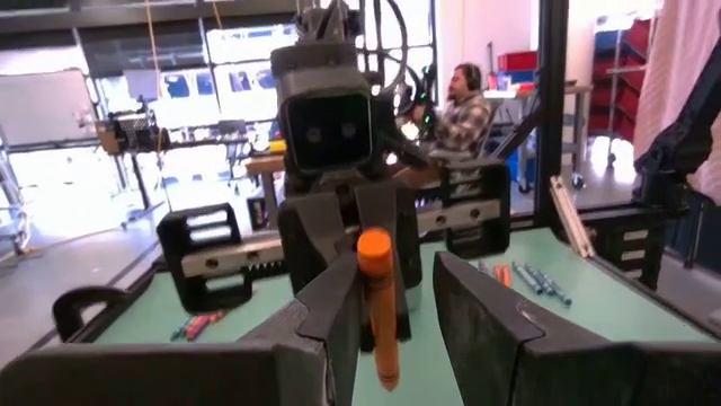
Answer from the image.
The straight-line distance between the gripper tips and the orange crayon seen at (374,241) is 0.019 m.
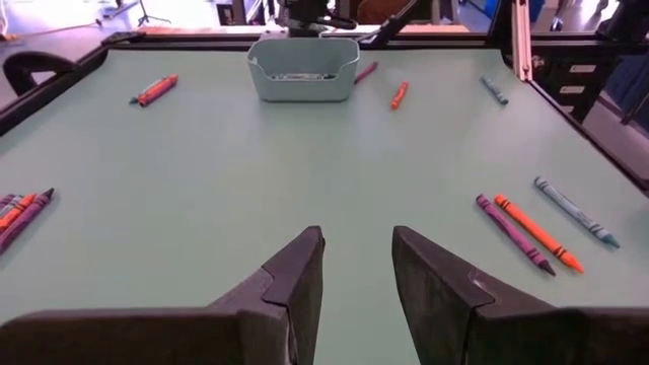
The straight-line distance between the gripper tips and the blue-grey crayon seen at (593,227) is 0.288 m.
